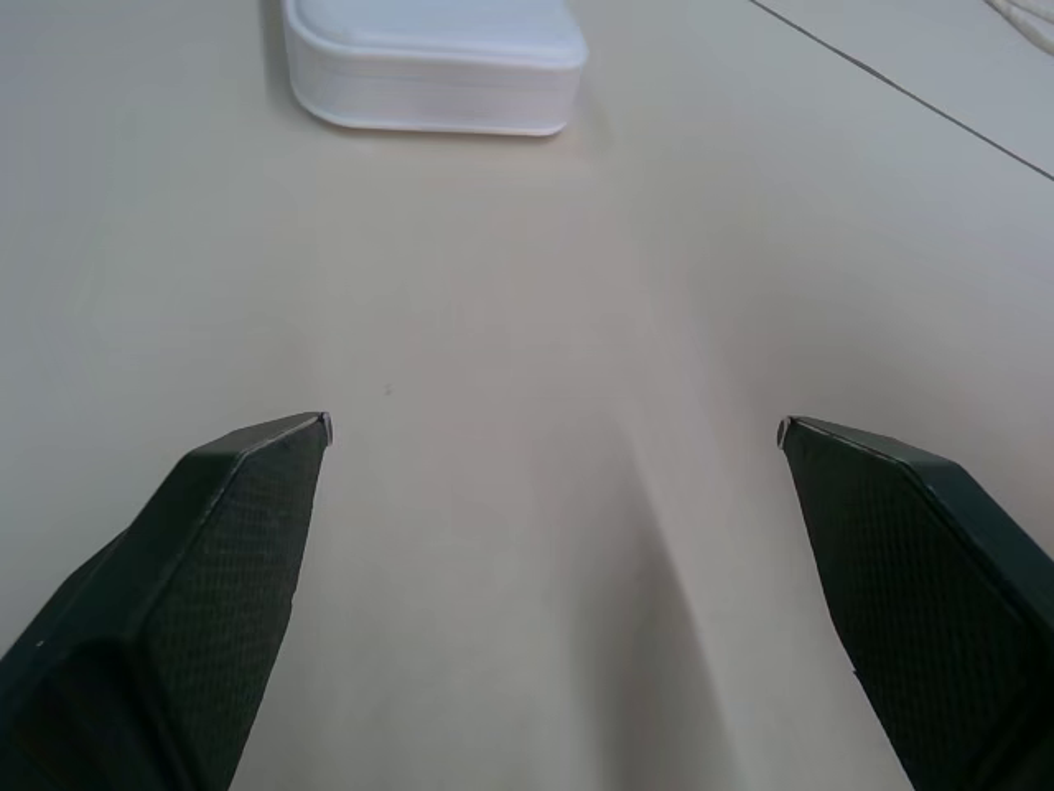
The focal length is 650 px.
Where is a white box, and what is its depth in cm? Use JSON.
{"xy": [379, 65], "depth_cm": 16.1}
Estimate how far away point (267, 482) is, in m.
0.076
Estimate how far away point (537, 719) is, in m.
0.104
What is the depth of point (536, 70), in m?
0.171
